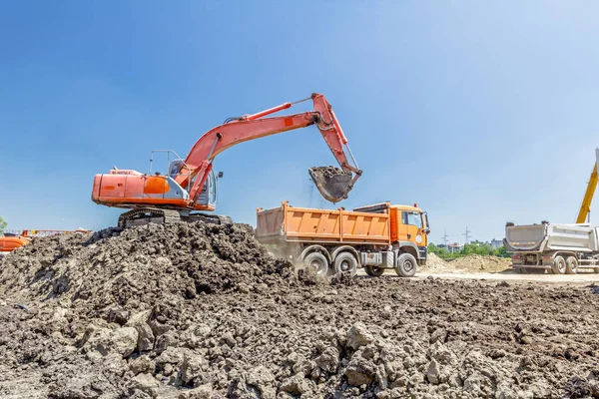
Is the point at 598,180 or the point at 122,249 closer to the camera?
the point at 122,249

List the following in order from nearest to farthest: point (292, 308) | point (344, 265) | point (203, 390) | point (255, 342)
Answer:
point (203, 390), point (255, 342), point (292, 308), point (344, 265)

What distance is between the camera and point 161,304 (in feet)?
20.0

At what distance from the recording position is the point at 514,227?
20188mm

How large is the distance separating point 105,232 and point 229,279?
15.7 feet

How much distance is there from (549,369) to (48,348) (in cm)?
580

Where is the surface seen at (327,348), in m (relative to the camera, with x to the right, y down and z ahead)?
(0.28, 1.48, 4.11)

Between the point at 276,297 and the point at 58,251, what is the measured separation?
20.9 feet

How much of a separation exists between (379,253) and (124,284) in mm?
9361

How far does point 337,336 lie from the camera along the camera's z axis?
425 cm

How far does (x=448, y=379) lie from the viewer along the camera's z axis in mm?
3592

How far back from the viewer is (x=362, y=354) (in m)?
3.88

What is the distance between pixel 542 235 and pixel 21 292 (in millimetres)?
19855

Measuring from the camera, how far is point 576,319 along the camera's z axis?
5.79 m

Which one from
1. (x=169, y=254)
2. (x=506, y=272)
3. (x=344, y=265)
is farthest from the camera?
(x=506, y=272)

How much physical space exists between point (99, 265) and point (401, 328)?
587cm

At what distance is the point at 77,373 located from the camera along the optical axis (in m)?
4.75

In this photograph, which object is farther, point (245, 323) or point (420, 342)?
point (245, 323)

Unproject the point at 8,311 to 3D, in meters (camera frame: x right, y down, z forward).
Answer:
(-4.95, 1.91, 7.05)

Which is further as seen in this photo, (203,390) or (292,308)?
(292,308)

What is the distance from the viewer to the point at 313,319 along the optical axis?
557 cm

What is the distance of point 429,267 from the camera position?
25.5m

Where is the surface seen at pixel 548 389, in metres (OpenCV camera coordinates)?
(2.08, 1.59, 3.46)
